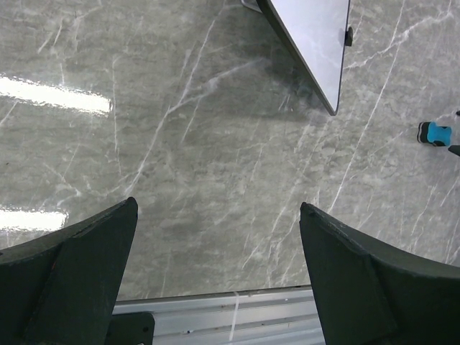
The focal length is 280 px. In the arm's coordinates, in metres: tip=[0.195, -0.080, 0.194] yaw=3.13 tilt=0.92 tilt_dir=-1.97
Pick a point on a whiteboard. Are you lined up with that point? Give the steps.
Whiteboard: at (313, 24)
Spot straight below the gripper: (150, 181)
Error right in the image ≈ 0.110 m
Error up in the image ≈ 0.140 m
Image right, in the arm's axes = (cos(yaw), sin(yaw)) = (cos(3.13), sin(3.13)) = (-1.000, 0.012)
Image up, in the arm's axes = (-sin(yaw), cos(yaw)) = (-0.012, -1.000)
Move = error right × image right + error up × image up = 0.110 × (-1.000, 0.012) + 0.140 × (-0.012, -1.000) = (-0.112, -0.139) m
Goal = tip + move = (0.195, -0.080) + (-0.112, -0.139) = (0.083, -0.219) m
Distance to move = √((-0.112)² + (-0.139)²) = 0.179 m
Lined up (within 0.02 m)? 0.179 ≥ 0.02, so no
